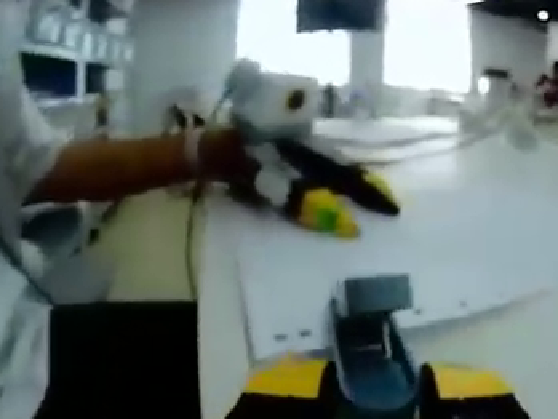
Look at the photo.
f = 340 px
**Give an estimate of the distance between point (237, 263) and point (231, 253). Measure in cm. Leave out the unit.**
1.7

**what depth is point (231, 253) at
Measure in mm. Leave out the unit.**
250

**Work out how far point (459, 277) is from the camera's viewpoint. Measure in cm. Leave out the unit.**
18.5

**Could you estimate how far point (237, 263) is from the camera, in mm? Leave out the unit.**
236

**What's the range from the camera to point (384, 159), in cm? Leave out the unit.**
50.4

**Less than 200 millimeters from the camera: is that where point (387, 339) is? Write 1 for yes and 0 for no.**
1

